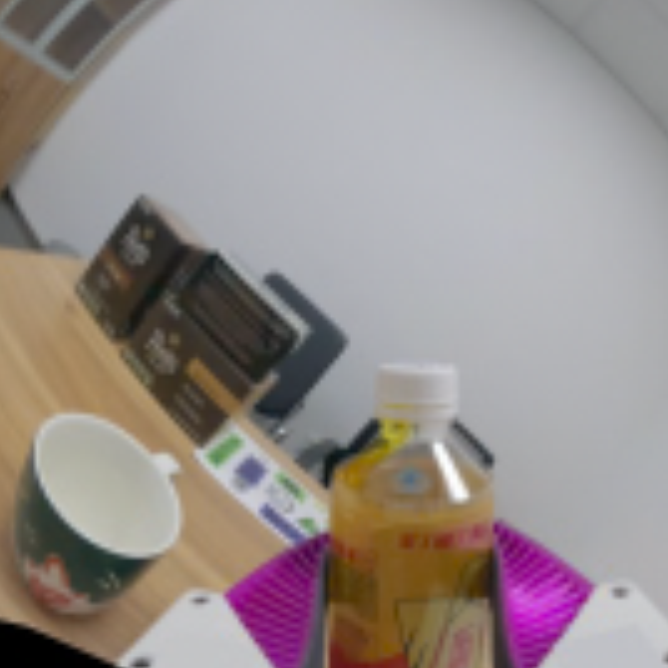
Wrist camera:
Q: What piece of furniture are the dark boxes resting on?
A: A wooden table
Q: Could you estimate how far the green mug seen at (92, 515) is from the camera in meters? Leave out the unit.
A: 0.21
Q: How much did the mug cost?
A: Can't tell from the photo
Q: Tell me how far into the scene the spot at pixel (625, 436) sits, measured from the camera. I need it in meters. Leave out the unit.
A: 1.64
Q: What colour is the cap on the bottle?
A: White
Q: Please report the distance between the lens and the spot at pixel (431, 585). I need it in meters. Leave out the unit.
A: 0.10
